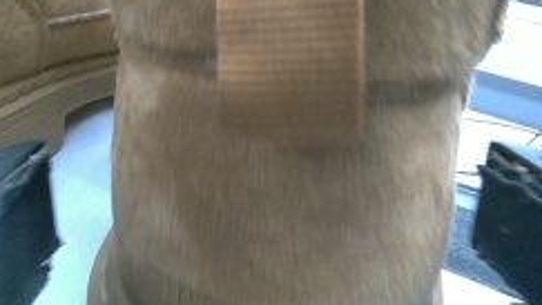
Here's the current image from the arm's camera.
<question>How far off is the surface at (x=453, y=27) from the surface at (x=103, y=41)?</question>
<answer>17.8 cm</answer>
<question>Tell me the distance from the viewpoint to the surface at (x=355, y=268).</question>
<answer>7.3 cm</answer>
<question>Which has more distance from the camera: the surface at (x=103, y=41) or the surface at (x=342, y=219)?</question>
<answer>The surface at (x=103, y=41)</answer>
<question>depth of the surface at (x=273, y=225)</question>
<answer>6.9 cm</answer>
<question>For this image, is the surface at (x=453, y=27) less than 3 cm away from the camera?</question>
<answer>No</answer>
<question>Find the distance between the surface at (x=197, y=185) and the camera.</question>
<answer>6.9 cm</answer>
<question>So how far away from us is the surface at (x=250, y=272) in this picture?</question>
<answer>7.2 cm</answer>
